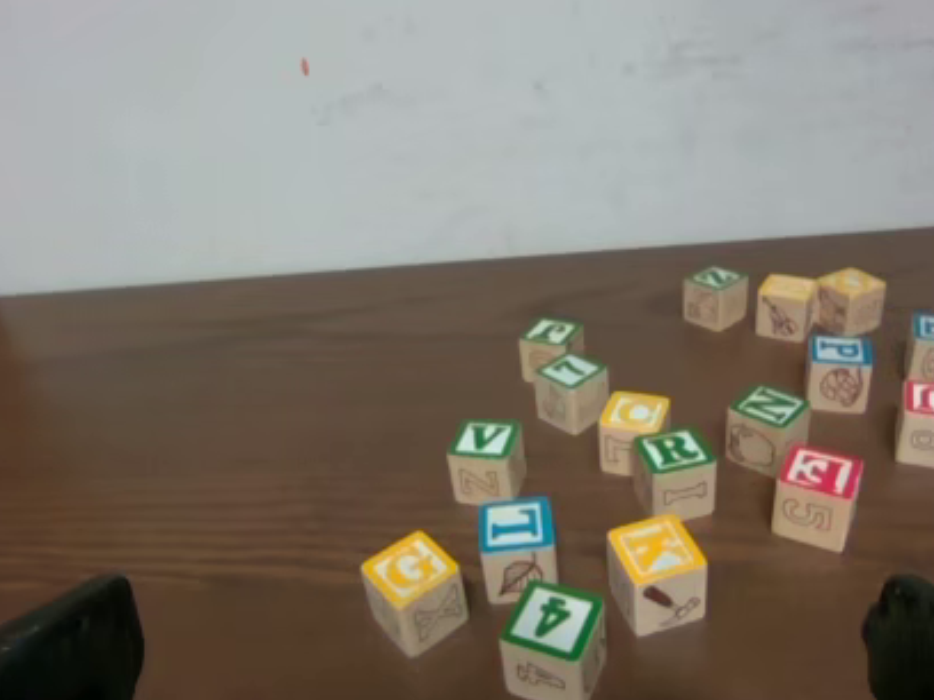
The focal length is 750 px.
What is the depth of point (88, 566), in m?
0.360
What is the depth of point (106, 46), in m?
0.567
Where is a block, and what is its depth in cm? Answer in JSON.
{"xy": [413, 575], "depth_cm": 29.1}
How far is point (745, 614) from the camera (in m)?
0.294
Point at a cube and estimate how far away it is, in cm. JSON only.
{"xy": [555, 639], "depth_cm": 25.9}
